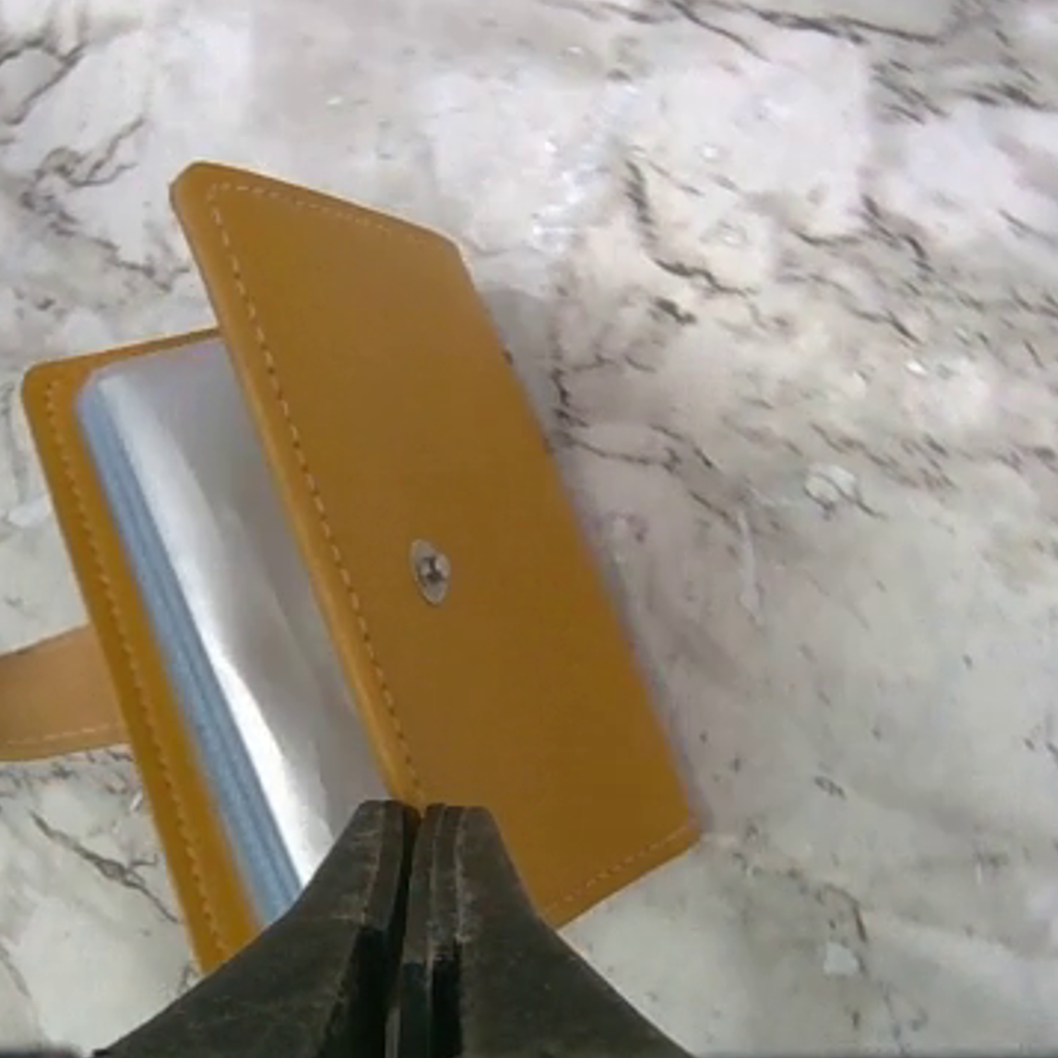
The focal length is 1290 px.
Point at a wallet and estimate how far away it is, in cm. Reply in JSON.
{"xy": [425, 558], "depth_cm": 17.3}
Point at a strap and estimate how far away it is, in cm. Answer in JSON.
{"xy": [34, 706], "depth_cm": 19.3}
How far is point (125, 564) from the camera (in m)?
0.188
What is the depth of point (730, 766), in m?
0.208
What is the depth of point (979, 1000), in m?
0.192
